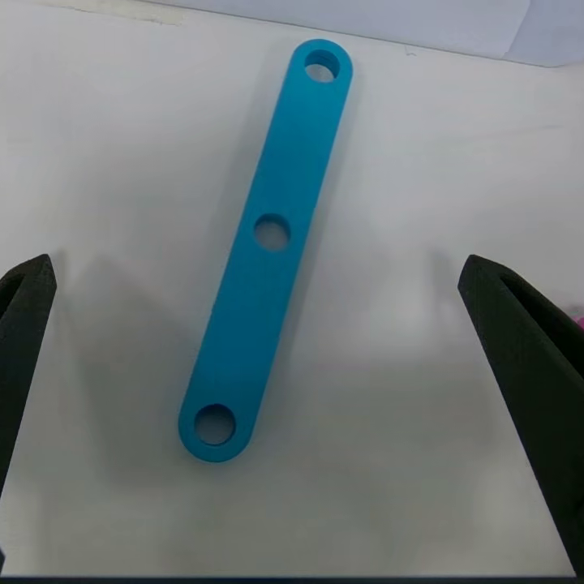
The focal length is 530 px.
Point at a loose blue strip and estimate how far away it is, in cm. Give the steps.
Location: (263, 251)
Edge pixels: (234, 241), (301, 261)
Size in the image = √((301 − 234)² + (261 − 241)²) = 70 px
True size ≈ 1.8 cm
Depth = focal length × true size / size in the image = 530 × 1.8 / 70 = 13.6 cm
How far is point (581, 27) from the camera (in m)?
0.161
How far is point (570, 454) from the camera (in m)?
0.086
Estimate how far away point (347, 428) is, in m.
0.139
